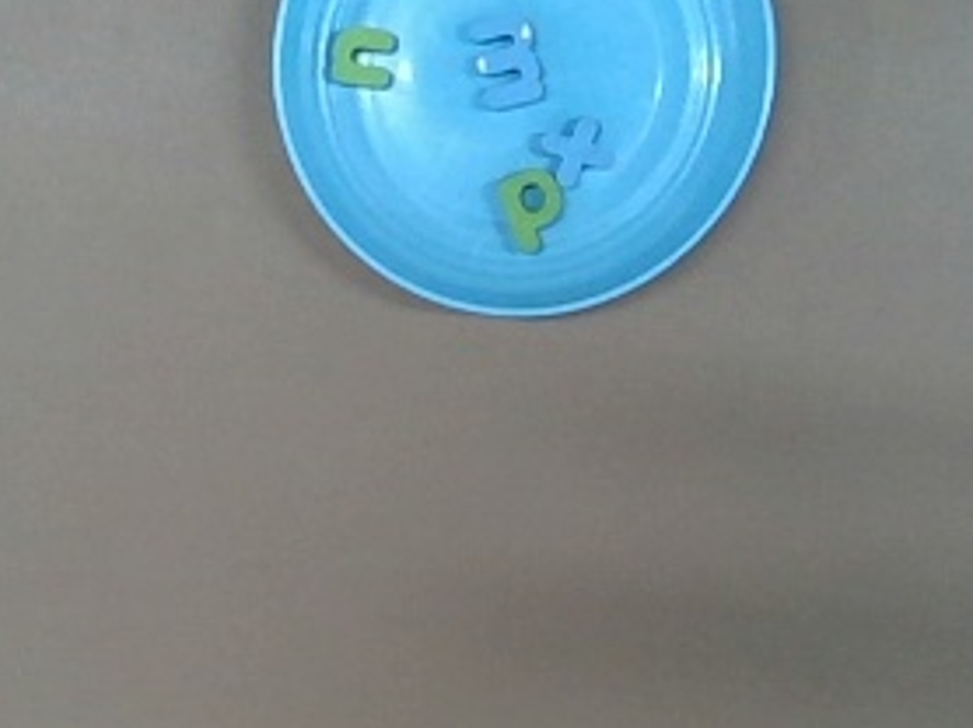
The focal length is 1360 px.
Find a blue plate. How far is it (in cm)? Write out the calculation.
Pixel: (526, 36)
Edges: (274, 59), (775, 59)
Size in pixels = 775 - 274 = 501 px
Actual size ≈ 19.9 cm
Distance from the camera = focal length × actual size / size in pixels = 1360 × 19.9 / 501 = 54.0 cm
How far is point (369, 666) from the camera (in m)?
0.61
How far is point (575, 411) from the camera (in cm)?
58.8
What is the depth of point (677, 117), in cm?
55.6
